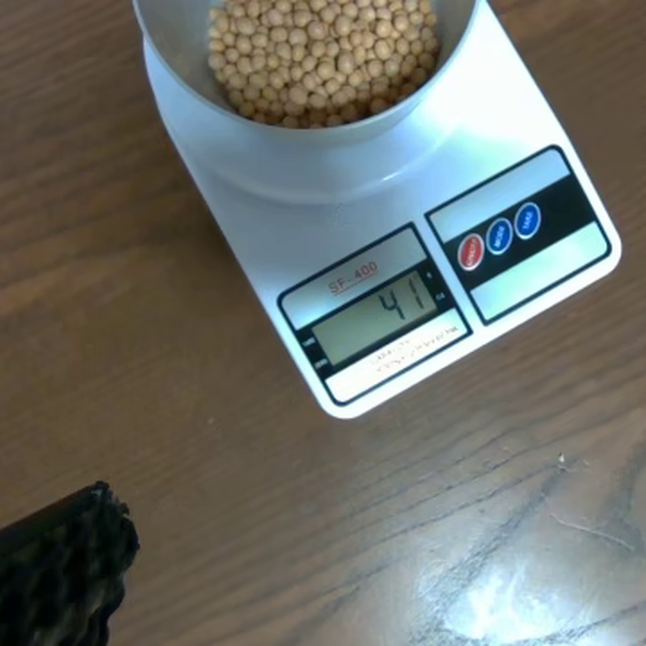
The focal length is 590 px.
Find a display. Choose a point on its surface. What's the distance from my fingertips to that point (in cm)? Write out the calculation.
Where the fingertips would meet: at (406, 530), depth ≈ 9.5 cm
Display: at (401, 302), depth ≈ 25.2 cm
Forward = object depth - fingertip depth = 25.2 - 9.5 = 15.7 cm
Right of the fingertips ≈ -0.4 cm
Down from the fingertips ≈ -4.3 cm
Straight-line distance = √(forward² + right² + down²) = √(15.7² + (-0.4)² + (-4.3)²) = 16.3 cm
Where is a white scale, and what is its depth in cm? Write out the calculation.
Pixel: (417, 232)
Edges: (220, 223), (520, 59)
Apparent size = √((520 - 220)² + (223 - 59)²) = 342 px
Real size ≈ 15.0 cm
Distance from the camera = focal length · real size / apparent size = 590 · 15.0 / 342 = 25.9 cm
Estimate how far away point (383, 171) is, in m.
0.238
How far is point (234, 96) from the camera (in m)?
0.224
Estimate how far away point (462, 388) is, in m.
0.267
